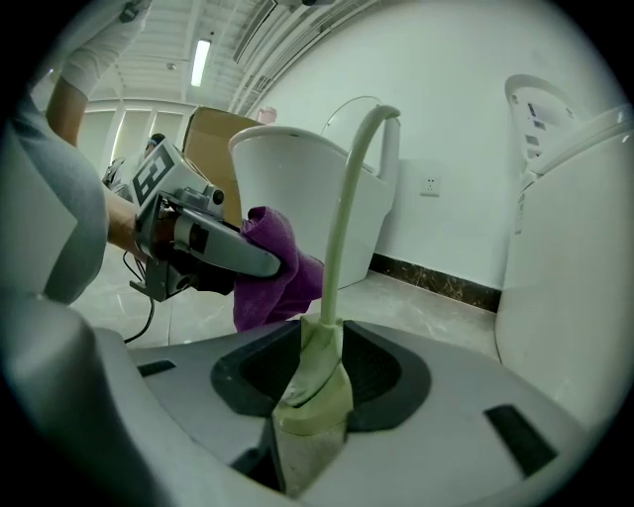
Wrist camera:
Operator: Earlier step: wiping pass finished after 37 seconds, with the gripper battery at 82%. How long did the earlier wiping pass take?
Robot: The earlier wiping pass took 37 seconds.
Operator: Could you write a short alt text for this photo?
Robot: A wide-angle view from a gripper holding a pale green curved handle, with white bathroom fixtures nearby.
Operator: Estimate how far the white toilet at [288, 169] lies from the purple cloth at [265, 298] in the physical scene. Report lengths in cm.
Robot: 27 centimetres.
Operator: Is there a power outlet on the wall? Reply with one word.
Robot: Yes
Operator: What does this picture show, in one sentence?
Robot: A gripper holds a pale green handle in a bright white room with a toilet, while a person's arm works another gripper device that holds a cloth.
